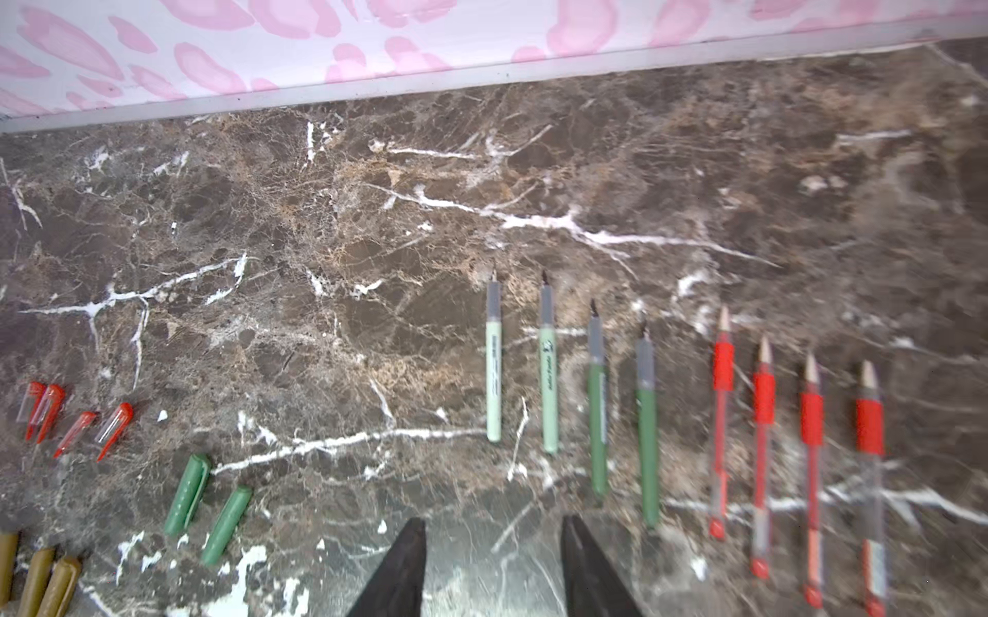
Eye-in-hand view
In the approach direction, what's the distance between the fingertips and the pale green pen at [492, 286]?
The approach depth from the fingertips to the pale green pen at [492, 286] is about 7.4 in.
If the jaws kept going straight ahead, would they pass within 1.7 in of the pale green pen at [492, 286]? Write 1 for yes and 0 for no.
1
